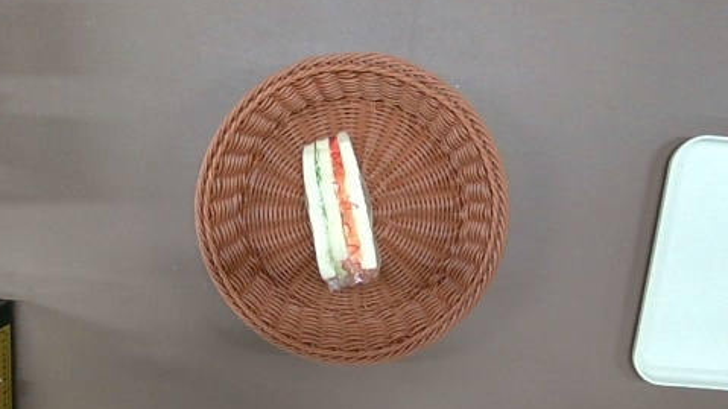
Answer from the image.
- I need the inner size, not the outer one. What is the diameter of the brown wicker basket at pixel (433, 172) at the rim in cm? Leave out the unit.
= 27.5
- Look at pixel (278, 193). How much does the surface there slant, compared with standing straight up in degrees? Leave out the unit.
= 88
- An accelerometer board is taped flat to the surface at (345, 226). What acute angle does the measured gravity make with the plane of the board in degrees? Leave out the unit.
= 54
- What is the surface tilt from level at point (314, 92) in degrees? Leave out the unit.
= 60
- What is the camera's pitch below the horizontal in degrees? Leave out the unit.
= 84
